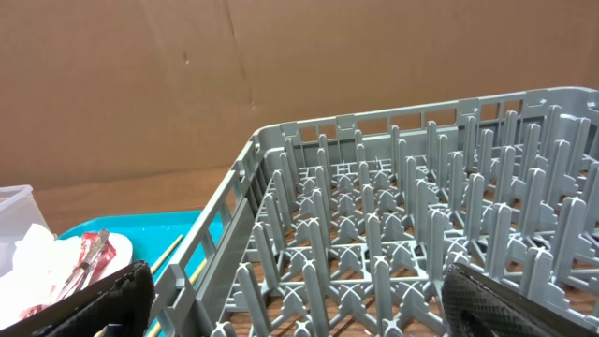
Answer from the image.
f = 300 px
[request] Is the point at 340,24 farther from the camera than the point at 201,319?
A) Yes
B) No
[reply] A) Yes
[request] Is the point at 395,300 farther from the camera than the point at 461,55, or is it the other way around?
A) the point at 395,300
B) the point at 461,55
[reply] B) the point at 461,55
[request] How far from the camera would you say the point at 380,205 is?
A) 0.117 m
B) 0.216 m
C) 0.400 m
[reply] C) 0.400 m
